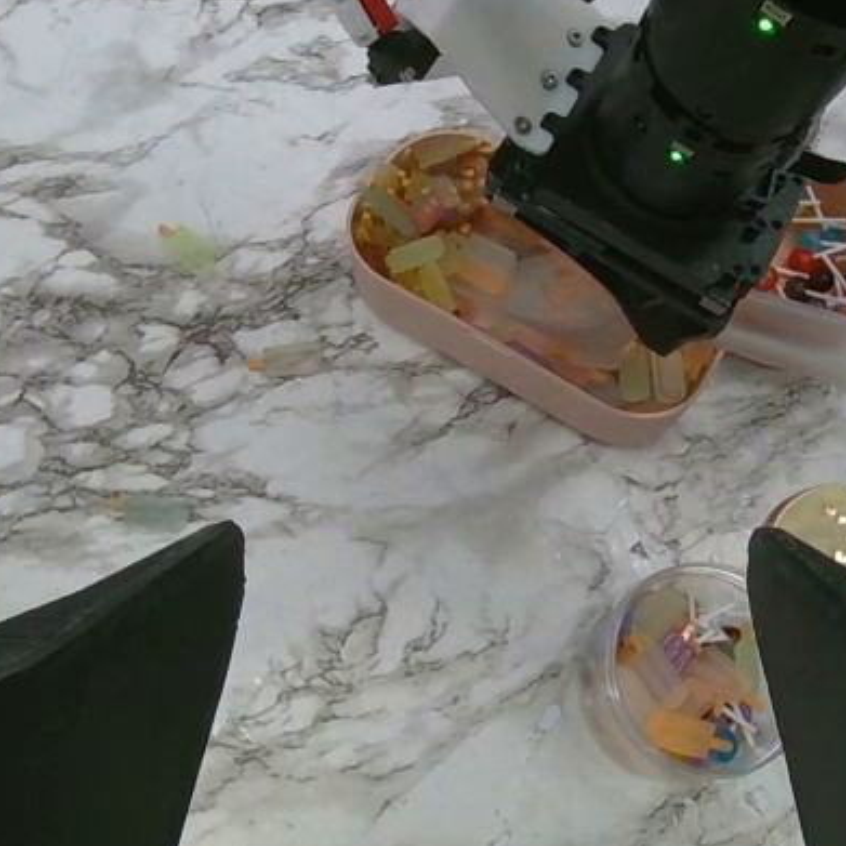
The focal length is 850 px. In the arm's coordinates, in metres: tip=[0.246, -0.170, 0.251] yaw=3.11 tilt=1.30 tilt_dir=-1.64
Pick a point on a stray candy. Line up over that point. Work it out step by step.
Stray candy: at (191, 249)
Going straight down, the gripper lands at: (442, 709)
Offset right in the image ≈ -0.139 m
Offset up in the image ≈ 0.223 m
Image right, in the arm's axes = (cos(yaw), sin(yaw)) = (cos(3.11), sin(3.11)) = (-1.000, 0.032)
Image up, in the arm's axes = (-sin(yaw), cos(yaw)) = (-0.032, -1.000)
Move = offset right × image right + offset up × image up = -0.139 × (-1.000, 0.032) + 0.223 × (-0.032, -1.000) = (0.132, -0.227) m
New position = tip + move = (0.246, -0.170) + (0.132, -0.227) = (0.378, -0.397) m
Distance to move = √(0.132² + (-0.227)²) = 0.263 m
Lined up before the move (within 0.02 m)? 0.263 ≥ 0.02, so no
